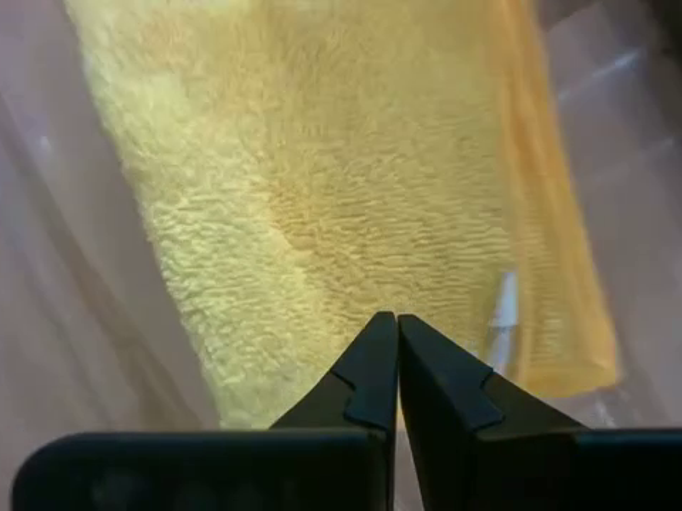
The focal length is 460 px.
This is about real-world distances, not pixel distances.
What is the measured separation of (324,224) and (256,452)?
11.9 cm

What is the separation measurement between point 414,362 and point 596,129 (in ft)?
0.36

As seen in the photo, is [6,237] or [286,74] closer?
[286,74]

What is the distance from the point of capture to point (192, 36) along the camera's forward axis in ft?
0.50

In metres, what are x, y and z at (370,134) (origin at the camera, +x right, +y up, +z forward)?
(0.009, 0.038, 0.146)

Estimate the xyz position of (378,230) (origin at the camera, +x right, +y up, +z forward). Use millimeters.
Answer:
(12, 8, 148)

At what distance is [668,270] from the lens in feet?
0.47

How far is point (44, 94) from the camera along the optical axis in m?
0.20

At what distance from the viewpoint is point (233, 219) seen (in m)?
0.15

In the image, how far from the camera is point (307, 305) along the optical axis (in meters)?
0.15

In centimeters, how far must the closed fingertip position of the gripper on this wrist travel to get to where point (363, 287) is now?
4.2

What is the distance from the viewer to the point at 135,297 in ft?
0.65

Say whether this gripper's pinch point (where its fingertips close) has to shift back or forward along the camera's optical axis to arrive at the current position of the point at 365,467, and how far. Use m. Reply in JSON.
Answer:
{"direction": "back", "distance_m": 0.074}

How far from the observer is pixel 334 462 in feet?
0.11

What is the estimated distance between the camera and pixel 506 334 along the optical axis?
14.1 cm

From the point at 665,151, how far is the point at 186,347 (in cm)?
18.9

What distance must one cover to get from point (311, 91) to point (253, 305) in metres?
0.07

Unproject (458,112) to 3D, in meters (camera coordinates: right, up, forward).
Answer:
(0.036, 0.044, 0.140)

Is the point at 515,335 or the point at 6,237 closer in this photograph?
the point at 515,335

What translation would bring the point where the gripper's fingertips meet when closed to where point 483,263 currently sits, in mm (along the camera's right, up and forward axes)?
(29, 16, 33)

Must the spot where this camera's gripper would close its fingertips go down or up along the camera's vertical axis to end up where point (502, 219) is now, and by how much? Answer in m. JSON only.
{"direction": "up", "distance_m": 0.029}

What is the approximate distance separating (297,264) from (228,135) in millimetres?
48

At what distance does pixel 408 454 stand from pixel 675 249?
11.8 centimetres

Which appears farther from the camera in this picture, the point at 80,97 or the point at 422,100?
the point at 80,97

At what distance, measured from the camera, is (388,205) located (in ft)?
0.48
